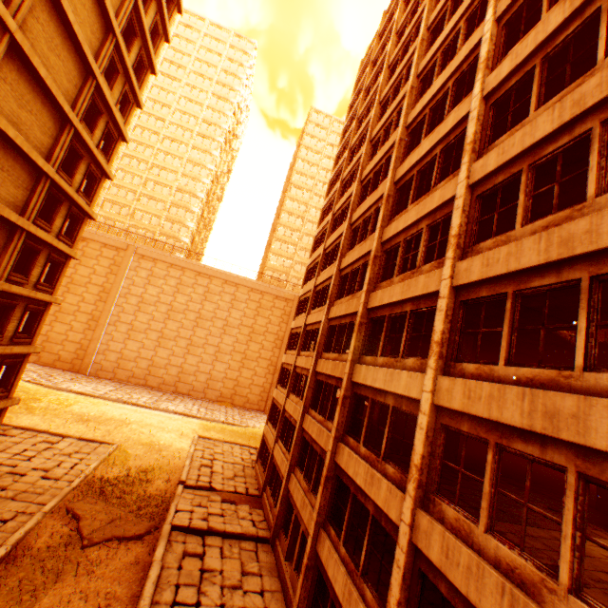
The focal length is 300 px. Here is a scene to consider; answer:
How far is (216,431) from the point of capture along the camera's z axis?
1235 inches

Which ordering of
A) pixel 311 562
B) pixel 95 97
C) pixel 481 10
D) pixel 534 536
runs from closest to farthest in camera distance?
1. pixel 534 536
2. pixel 311 562
3. pixel 481 10
4. pixel 95 97

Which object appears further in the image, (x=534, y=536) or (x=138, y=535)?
(x=138, y=535)

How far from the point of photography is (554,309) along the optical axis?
838 centimetres

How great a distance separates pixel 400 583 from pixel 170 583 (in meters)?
9.37

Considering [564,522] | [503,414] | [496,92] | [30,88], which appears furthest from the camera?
[30,88]

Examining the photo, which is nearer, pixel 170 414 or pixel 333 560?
pixel 333 560

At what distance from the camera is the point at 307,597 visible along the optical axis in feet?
35.1

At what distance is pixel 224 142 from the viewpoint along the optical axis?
2431 inches

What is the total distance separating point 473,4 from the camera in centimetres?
1170

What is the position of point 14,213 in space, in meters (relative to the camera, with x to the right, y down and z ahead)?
(-12.92, -4.05, 13.58)

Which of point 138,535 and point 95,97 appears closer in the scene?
point 138,535

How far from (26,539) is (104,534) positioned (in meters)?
2.76

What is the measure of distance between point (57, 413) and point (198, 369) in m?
18.7

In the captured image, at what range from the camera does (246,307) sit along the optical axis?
152ft

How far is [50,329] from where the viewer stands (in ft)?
130

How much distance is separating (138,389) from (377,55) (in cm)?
4455

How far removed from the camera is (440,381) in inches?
289

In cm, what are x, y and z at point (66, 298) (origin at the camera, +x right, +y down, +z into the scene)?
(-3165, -70, 4044)

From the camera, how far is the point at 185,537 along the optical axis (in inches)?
554

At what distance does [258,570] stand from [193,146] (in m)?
62.8

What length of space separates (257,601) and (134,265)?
42.1 metres

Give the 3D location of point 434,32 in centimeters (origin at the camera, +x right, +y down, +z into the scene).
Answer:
(658, -1365, 1530)
